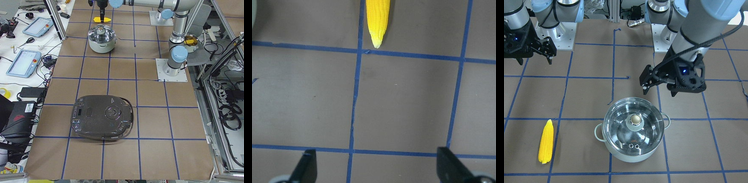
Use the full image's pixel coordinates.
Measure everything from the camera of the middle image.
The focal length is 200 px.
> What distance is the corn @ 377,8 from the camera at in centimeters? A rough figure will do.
38 cm or so.
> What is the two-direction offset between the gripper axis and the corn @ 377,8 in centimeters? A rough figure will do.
It needs 2 cm to the right and 18 cm up.
